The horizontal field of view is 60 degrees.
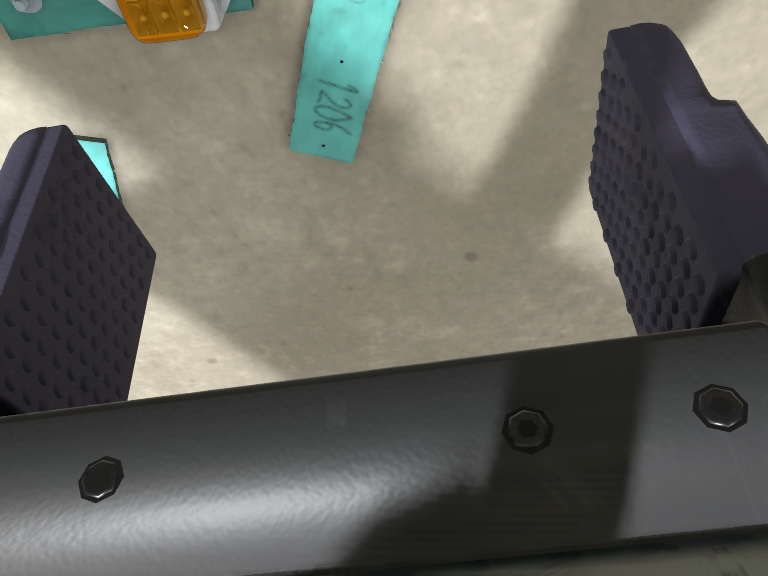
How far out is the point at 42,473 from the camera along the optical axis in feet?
0.23

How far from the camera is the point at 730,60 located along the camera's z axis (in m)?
0.42

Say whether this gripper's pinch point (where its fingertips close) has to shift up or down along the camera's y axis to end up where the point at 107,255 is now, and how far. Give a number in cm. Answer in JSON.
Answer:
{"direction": "down", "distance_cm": 1.9}

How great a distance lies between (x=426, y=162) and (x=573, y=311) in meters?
0.24

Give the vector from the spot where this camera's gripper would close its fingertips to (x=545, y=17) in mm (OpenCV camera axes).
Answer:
(104, -136, 266)

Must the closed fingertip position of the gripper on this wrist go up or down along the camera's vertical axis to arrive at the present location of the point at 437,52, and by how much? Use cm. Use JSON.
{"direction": "up", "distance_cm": 12.2}

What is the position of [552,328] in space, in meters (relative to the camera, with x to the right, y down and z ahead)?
(0.166, 0.040, 0.648)

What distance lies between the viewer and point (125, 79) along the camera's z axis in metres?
0.43

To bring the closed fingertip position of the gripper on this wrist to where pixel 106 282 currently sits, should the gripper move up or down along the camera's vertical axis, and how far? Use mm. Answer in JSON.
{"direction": "down", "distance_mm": 24}

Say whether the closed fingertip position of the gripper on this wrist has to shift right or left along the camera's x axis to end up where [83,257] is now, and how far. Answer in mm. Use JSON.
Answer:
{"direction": "left", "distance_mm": 46}

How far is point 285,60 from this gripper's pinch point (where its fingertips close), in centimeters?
31.5

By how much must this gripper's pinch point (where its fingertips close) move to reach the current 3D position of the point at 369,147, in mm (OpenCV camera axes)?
(-3, -75, 342)

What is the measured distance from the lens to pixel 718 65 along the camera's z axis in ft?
1.38

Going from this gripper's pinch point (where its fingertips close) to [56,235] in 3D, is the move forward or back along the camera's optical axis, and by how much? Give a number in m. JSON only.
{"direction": "back", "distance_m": 0.018}

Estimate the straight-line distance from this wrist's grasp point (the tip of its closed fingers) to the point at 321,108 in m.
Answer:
0.33

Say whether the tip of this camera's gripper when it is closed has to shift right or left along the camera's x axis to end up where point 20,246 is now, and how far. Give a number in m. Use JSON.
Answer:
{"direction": "left", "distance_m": 0.049}

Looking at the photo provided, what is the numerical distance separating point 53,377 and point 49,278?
16mm

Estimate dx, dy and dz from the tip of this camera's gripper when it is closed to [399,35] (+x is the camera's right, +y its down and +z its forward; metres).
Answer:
(0.017, -0.129, 0.274)

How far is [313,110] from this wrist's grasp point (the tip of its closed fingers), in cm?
32.7
